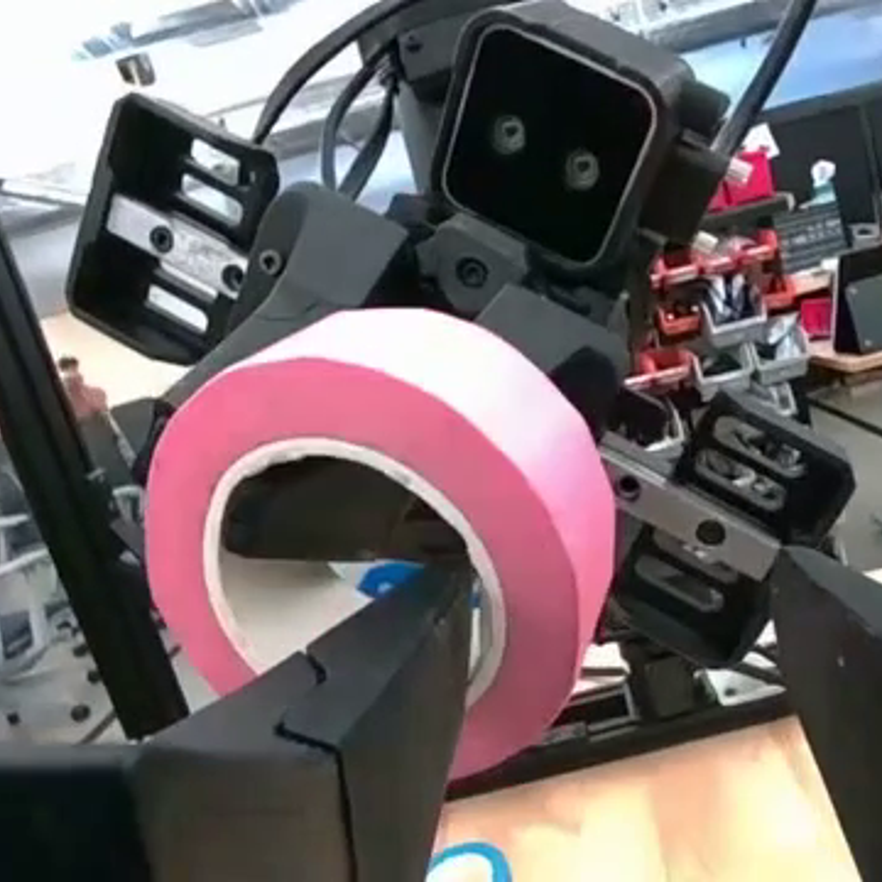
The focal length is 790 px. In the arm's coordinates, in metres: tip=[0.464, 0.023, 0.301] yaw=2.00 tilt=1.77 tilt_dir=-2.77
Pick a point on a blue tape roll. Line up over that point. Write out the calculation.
Blue tape roll: at (474, 848)
Going straight down, the gripper lands at: (621, 579)
Error right in the image ≈ -0.126 m
Error up in the image ≈ 0.333 m (measured in the arm's xy plane; from this camera angle, the point appears below the landing spot)
Image right, in the arm's axes = (cos(yaw), sin(yaw)) = (cos(2.00), sin(2.00)) = (-0.416, 0.909)
Image up, in the arm's axes = (-sin(yaw), cos(yaw)) = (-0.909, -0.416)
Move = error right * image right + error up * image up = -0.126 * (-0.416, 0.909) + 0.333 * (-0.909, -0.416) = (-0.250, -0.253) m
Target = tip + move = (0.464, 0.023) + (-0.250, -0.253) = (0.214, -0.230) m
Length of the move = sqrt((-0.250)^2 + (-0.253)^2) = 0.356 m
Lined up already (within 0.02 m)? 0.356 >= 0.02, so no
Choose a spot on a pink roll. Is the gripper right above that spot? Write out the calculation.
Pink roll: at (390, 390)
Going straight down, the gripper lands at: (621, 579)
Error right in the image ≈ -0.019 m
Error up in the image ≈ -0.017 m (measured in the arm's xy plane; from this camera angle, the point appears above the landing spot)
Image right, in the arm's axes = (cos(yaw), sin(yaw)) = (cos(2.00), sin(2.00)) = (-0.416, 0.909)
Image up, in the arm's axes = (-sin(yaw), cos(yaw)) = (-0.909, -0.416)
Move = error right * image right + error up * image up = -0.019 * (-0.416, 0.909) + (-0.017) * (-0.909, -0.416) = (0.023, -0.010) m
Target = tip + move = (0.464, 0.023) + (0.023, -0.010) = (0.487, 0.013) m
Length of the move = sqrt(0.023^2 + (-0.010)^2) = 0.025 m
Lined up (within 0.02 m)? 0.025 >= 0.02, so no
